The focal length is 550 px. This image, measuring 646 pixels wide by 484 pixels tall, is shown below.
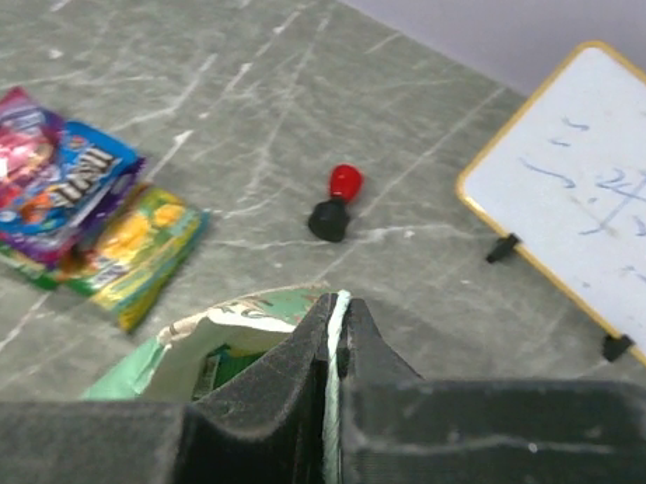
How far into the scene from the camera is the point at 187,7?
679 millimetres

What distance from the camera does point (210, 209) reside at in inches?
22.34

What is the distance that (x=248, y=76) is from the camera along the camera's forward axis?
2.112 ft

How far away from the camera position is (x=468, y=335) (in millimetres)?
537

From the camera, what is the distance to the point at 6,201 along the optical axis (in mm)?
488

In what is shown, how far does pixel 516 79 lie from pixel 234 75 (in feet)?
1.127

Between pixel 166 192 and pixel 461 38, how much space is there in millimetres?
400

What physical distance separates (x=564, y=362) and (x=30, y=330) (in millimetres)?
501

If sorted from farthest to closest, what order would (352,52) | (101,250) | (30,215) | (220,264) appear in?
(352,52) → (220,264) → (101,250) → (30,215)

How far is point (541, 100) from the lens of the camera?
1.801 ft

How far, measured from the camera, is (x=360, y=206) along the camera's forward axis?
0.586 metres

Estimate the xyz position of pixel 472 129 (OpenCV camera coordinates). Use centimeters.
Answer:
(17.9, -13.4, 64.5)

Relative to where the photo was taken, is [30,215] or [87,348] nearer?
[30,215]

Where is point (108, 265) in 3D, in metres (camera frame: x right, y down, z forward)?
(-0.187, 0.021, 0.495)

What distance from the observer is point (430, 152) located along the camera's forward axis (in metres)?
0.625

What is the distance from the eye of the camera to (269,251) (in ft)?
1.817

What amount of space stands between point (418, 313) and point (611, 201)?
223 millimetres

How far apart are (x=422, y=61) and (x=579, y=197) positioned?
0.269m

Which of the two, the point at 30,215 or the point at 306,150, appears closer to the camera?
the point at 30,215

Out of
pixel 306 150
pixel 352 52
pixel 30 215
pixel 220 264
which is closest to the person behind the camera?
pixel 30 215

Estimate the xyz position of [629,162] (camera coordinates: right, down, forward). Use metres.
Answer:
(0.305, -0.079, 0.524)

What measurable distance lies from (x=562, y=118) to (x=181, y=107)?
406 mm

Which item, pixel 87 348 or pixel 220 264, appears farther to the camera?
pixel 220 264
